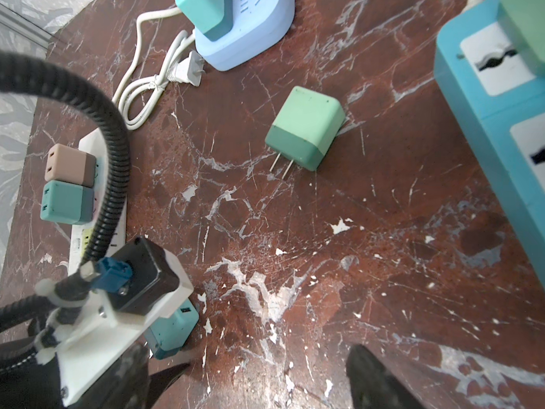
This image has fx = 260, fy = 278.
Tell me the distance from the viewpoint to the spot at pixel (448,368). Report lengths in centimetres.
15.4 cm.
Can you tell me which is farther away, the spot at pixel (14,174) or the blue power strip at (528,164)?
The spot at pixel (14,174).
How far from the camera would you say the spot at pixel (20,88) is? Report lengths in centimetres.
6.5 cm.
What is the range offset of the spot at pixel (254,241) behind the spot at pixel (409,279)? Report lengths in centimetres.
5.5 cm.
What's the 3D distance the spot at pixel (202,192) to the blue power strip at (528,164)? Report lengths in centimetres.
22.7 cm.
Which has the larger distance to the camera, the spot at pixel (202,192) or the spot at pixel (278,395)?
The spot at pixel (202,192).
